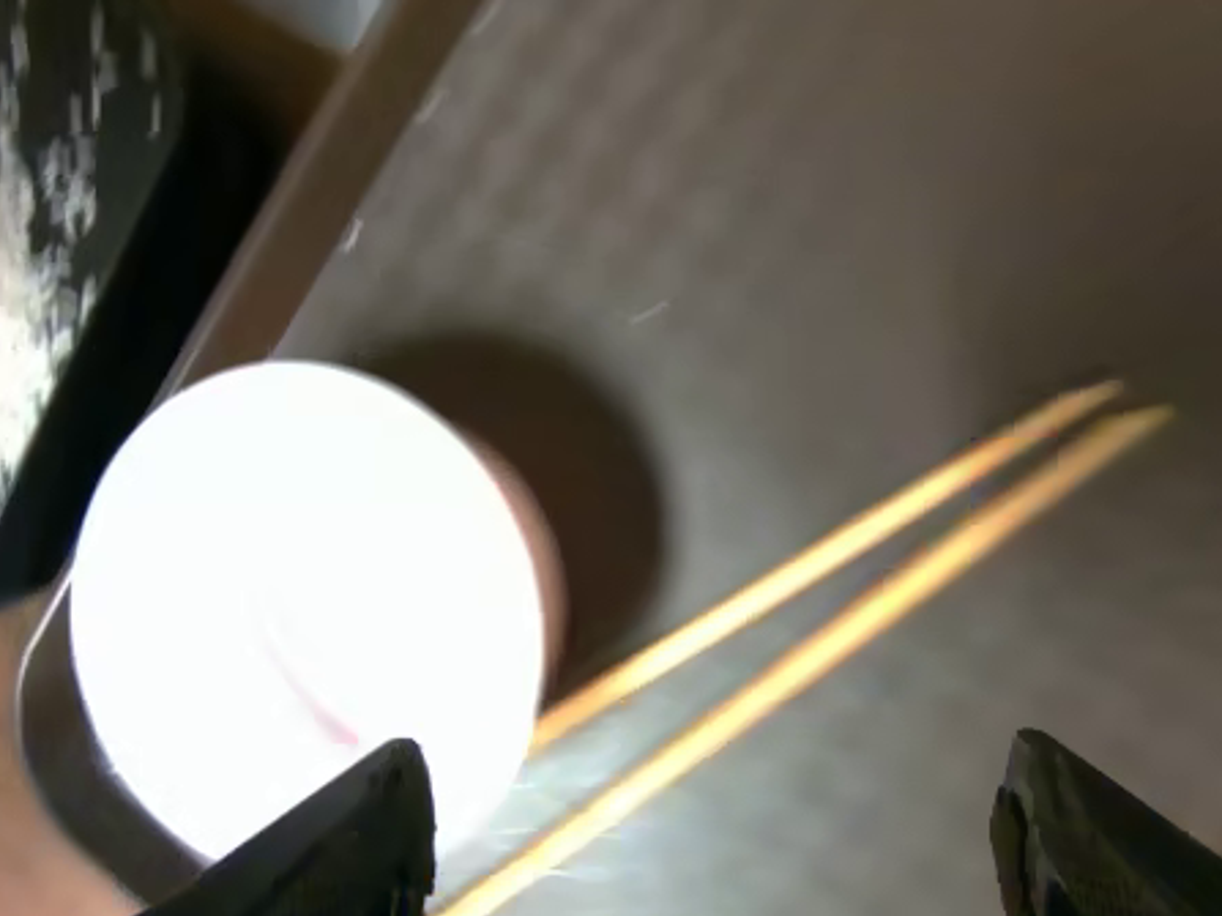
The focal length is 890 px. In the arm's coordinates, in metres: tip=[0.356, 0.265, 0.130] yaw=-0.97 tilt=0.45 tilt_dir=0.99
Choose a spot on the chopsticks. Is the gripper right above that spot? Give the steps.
Chopsticks: at (857, 537)
Where the gripper would land: (798, 616)
Gap right in the image ≈ 0.015 m
Gap up in the image ≈ 0.020 m
Image right, in the arm's axes = (cos(yaw), sin(yaw)) = (cos(-0.97), sin(-0.97)) = (0.565, -0.825)
Image up, in the arm's axes = (-sin(yaw), cos(yaw)) = (0.825, 0.565)
Move = gap right × image right + gap up × image up = 0.015 × (0.565, -0.825) + 0.020 × (0.825, 0.565) = (0.025, -0.001) m
New position = tip + move = (0.356, 0.265) + (0.025, -0.001) = (0.381, 0.264) m
Length of the move = √(0.025² + (-0.001)²) = 0.025 m
Lined up (within 0.02 m)? 0.025 ≥ 0.02, so no
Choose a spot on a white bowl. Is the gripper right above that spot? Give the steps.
White bowl: at (299, 602)
Where the gripper would land: (798, 616)
Gap right in the image ≈ -0.141 m
Gap up in the image ≈ -0.001 m
Image right, in the arm's axes = (cos(yaw), sin(yaw)) = (cos(-0.97), sin(-0.97)) = (0.565, -0.825)
Image up, in the arm's axes = (-sin(yaw), cos(yaw)) = (0.825, 0.565)
Move = gap right × image right + gap up × image up = -0.141 × (0.565, -0.825) + (-0.001) × (0.825, 0.565) = (-0.080, 0.116) m
New position = tip + move = (0.356, 0.265) + (-0.080, 0.116) = (0.276, 0.381) m
Length of the move = √((-0.080)² + 0.116²) = 0.141 m
Lined up (within 0.02 m)? 0.141 ≥ 0.02, so no
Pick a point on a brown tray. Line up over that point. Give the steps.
Brown tray: at (982, 247)
Where the gripper would land: (798, 616)
Gap right in the image ≈ 0.045 m
Gap up in the image ≈ 0.092 m
Image right, in the arm's axes = (cos(yaw), sin(yaw)) = (cos(-0.97), sin(-0.97)) = (0.565, -0.825)
Image up, in the arm's axes = (-sin(yaw), cos(yaw)) = (0.825, 0.565)
Move = gap right × image right + gap up × image up = 0.045 × (0.565, -0.825) + 0.092 × (0.825, 0.565) = (0.101, 0.015) m
New position = tip + move = (0.356, 0.265) + (0.101, 0.015) = (0.457, 0.280) m
Length of the move = √(0.101² + 0.015²) = 0.102 m
Lined up before moving (within 0.02 m)? 0.102 ≥ 0.02, so no
